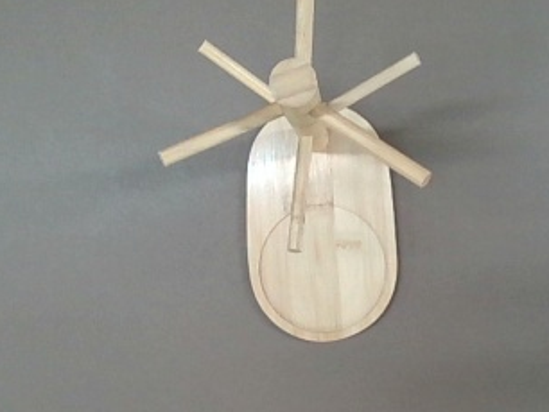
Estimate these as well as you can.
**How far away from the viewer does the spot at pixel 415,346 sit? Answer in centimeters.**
around 64.0 cm

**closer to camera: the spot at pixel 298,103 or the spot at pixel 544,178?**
the spot at pixel 298,103

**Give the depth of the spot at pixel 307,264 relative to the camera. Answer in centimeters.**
around 64.6 cm

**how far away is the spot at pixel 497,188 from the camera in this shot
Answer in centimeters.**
around 63.7 cm

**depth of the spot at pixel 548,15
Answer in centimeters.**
around 63.6 cm

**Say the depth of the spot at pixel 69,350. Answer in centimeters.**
around 67.1 cm

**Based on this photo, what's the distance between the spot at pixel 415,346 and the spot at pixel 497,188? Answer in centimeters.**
around 16.5 cm

